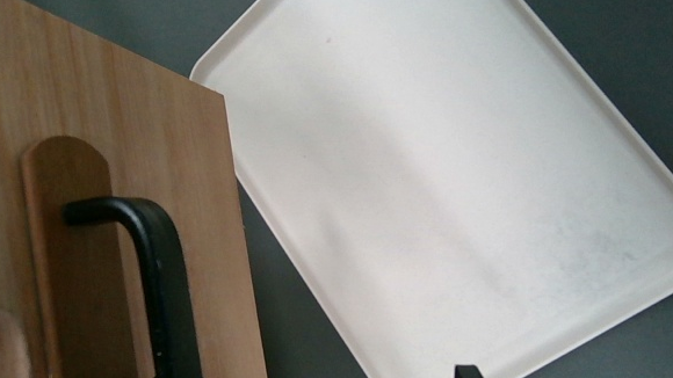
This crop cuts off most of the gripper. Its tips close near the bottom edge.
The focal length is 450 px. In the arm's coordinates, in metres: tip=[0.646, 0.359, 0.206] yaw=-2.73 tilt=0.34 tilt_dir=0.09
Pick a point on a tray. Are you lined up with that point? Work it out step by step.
Tray: pixel (468, 208)
Where the gripper would land: (420, 278)
Offset right in the image ≈ 0.038 m
Offset up in the image ≈ 0.057 m
Image right, in the arm's axes = (cos(yaw), sin(yaw)) = (cos(-2.73), sin(-2.73)) = (-0.916, -0.400)
Image up, in the arm's axes = (-sin(yaw), cos(yaw)) = (0.400, -0.916)
Move = offset right × image right + offset up × image up = 0.038 × (-0.916, -0.400) + 0.057 × (0.400, -0.916) = (-0.012, -0.067) m
Target = tip + move = (0.646, 0.359) + (-0.012, -0.067) = (0.634, 0.292) m
Length of the move = √((-0.012)² + (-0.067)²) = 0.068 m
Lined up (within 0.02 m)? 0.068 ≥ 0.02, so no
